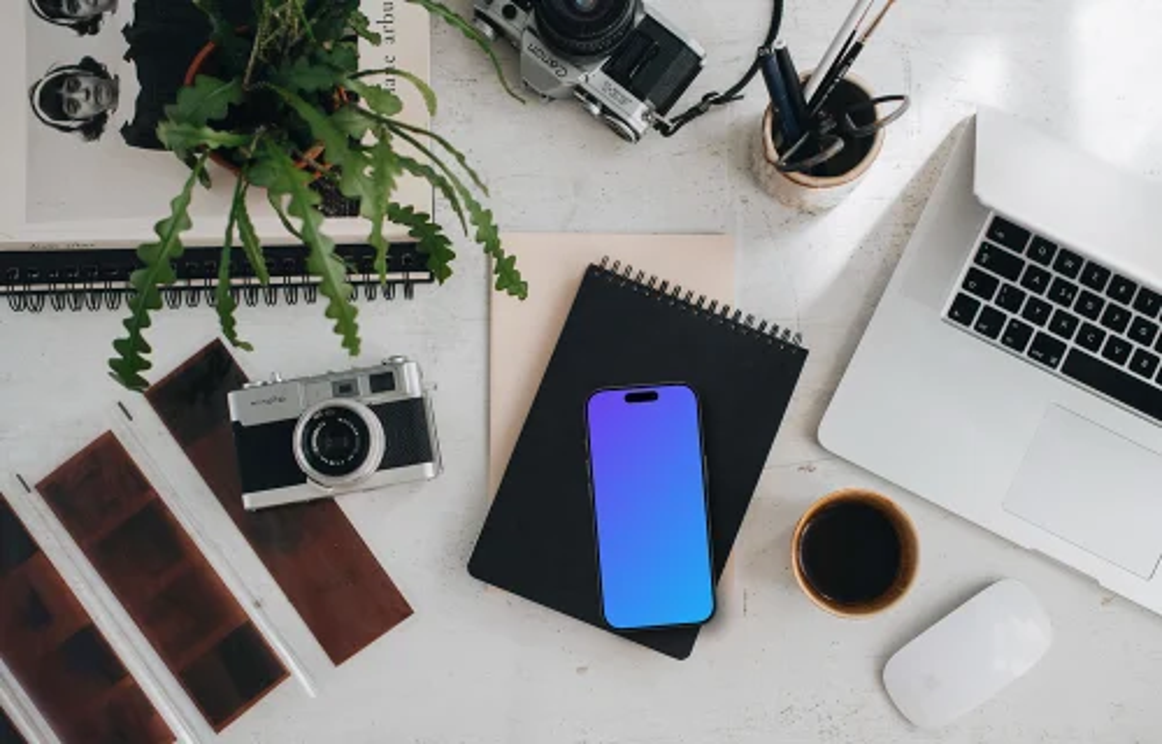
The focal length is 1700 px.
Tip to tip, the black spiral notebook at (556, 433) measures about 22.6 centimeters.
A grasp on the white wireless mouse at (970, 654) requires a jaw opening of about 5.6 centimeters.
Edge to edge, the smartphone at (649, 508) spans 7.1 centimeters.
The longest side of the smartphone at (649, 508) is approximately 15.1 centimeters.
